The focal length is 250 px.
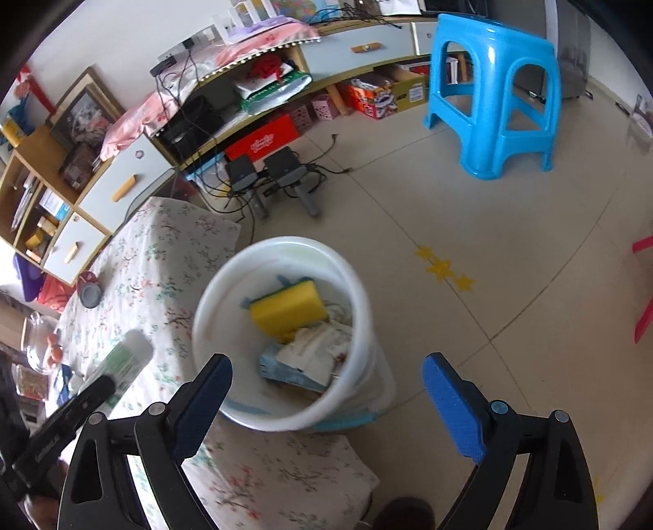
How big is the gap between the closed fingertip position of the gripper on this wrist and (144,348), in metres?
0.18

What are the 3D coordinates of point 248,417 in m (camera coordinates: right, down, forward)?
(-0.069, 0.114, 0.192)

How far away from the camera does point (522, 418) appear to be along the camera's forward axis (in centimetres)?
5.6

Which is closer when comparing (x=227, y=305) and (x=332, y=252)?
(x=332, y=252)

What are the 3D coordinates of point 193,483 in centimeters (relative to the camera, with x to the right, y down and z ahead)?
(-12.7, 18.5, 15.6)

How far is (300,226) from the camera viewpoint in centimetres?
66.5

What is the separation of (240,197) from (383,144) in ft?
1.67

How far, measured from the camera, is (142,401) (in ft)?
0.69

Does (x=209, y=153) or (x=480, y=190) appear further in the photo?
(x=209, y=153)

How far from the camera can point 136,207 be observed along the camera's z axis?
0.65m

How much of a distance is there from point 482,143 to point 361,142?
41.1 cm

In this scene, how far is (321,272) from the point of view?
28.1 centimetres

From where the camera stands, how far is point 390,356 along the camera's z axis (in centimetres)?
47.0

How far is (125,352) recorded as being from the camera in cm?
16.4

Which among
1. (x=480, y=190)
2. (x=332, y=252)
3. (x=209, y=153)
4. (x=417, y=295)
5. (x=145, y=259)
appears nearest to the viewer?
(x=332, y=252)

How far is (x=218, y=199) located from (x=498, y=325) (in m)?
0.92

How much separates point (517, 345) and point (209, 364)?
0.54 metres

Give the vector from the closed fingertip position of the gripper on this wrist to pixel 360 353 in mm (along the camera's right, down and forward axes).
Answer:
(23, 14, 55)

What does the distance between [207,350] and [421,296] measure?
0.42 m

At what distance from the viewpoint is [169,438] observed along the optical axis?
0.06m

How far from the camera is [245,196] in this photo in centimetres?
68.1

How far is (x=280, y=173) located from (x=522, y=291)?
0.66m

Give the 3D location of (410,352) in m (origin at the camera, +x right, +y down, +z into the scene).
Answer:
(0.162, 0.129, 0.462)

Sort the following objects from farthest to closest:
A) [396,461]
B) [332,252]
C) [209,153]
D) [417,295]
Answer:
[209,153] > [417,295] > [396,461] > [332,252]

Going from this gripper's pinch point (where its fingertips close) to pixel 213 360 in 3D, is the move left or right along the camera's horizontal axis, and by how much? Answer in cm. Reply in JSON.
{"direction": "left", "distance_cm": 5.1}

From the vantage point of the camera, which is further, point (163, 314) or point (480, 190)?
point (480, 190)

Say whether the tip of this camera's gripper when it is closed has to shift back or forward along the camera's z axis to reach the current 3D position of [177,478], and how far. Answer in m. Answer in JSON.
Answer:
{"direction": "back", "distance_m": 0.090}
